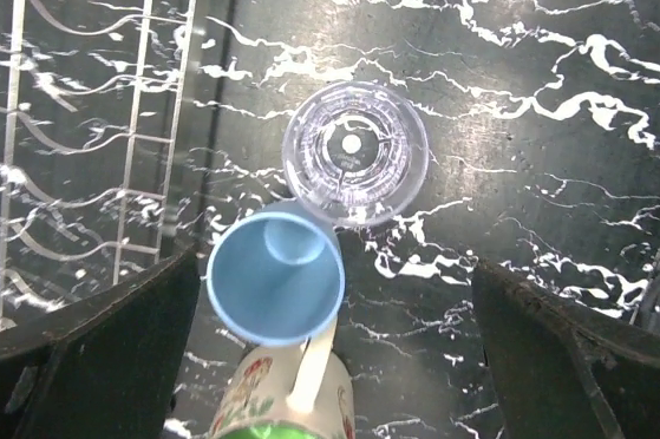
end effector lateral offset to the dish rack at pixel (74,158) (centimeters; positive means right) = -20.3
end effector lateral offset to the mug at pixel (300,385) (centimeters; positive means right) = -2.1
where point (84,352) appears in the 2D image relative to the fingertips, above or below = below
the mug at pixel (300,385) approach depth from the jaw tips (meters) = 0.017
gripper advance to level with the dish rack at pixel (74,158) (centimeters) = 17.4
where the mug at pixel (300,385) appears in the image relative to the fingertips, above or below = below
